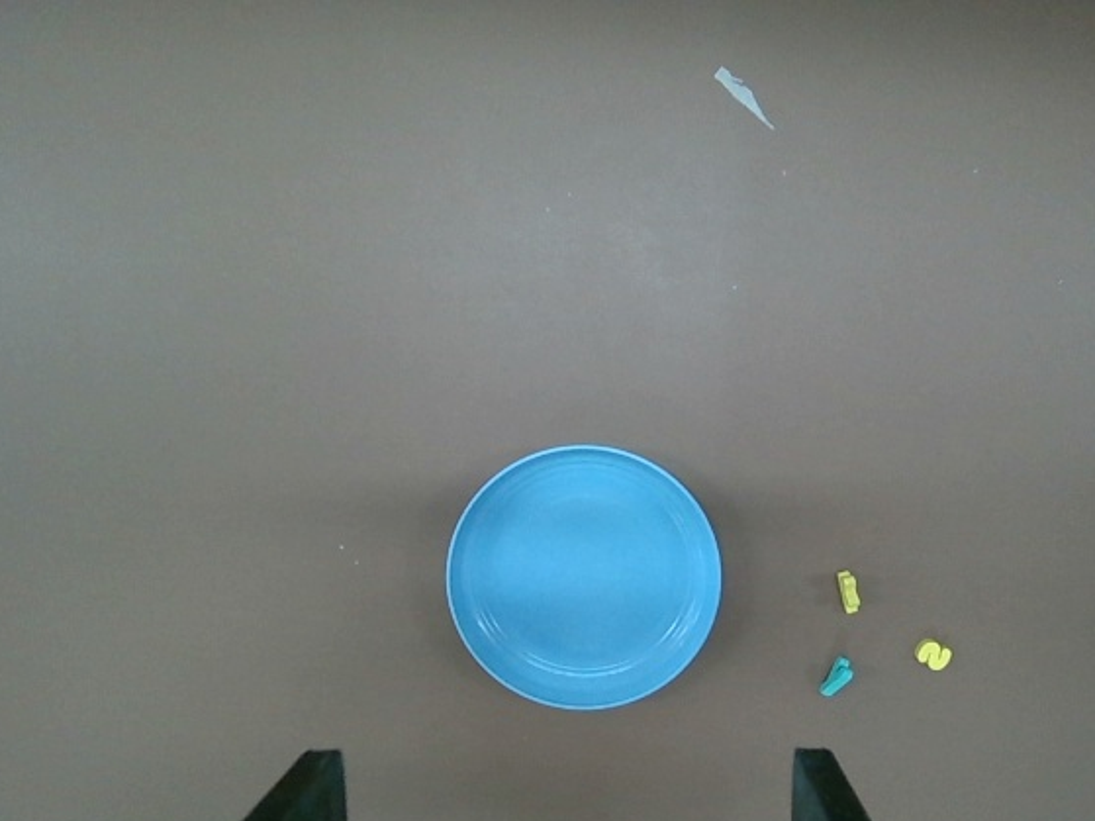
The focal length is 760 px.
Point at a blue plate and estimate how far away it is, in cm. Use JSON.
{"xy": [584, 563], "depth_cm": 56.8}
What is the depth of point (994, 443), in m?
0.561
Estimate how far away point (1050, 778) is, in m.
0.605
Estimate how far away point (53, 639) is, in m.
0.578
